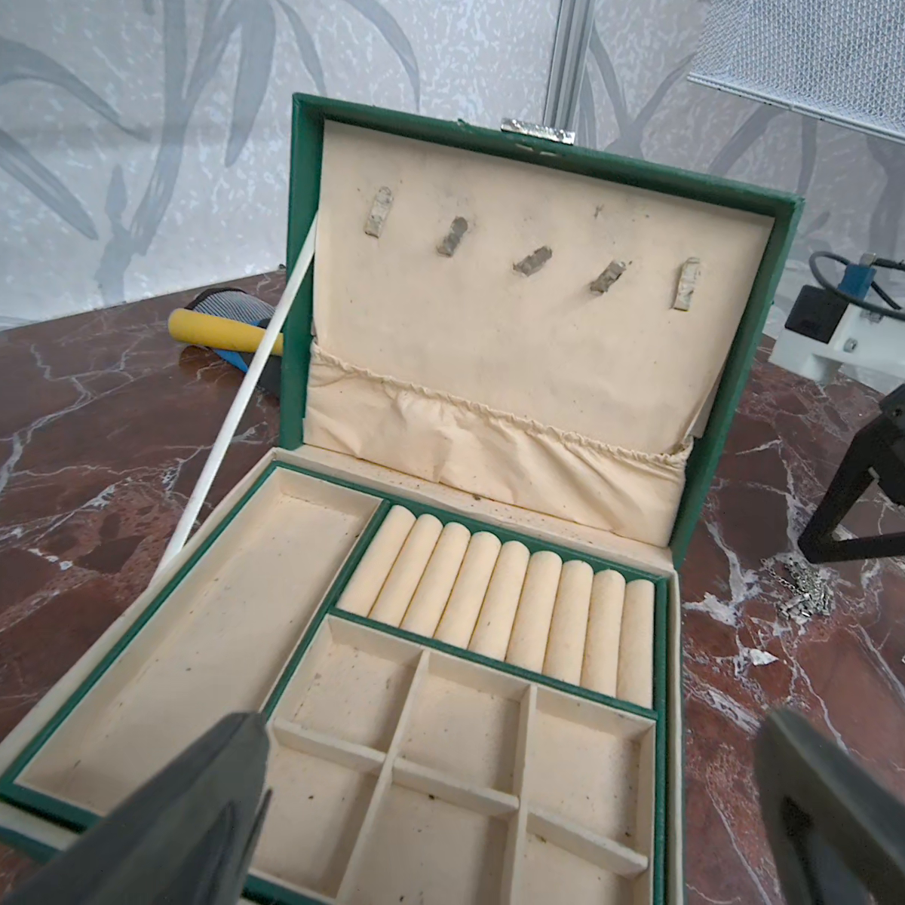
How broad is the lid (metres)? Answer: 0.227 m
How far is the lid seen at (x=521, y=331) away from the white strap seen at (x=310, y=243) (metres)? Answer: 0.117 m
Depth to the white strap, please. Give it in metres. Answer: 0.262 m
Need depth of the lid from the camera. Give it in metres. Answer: 0.263 m
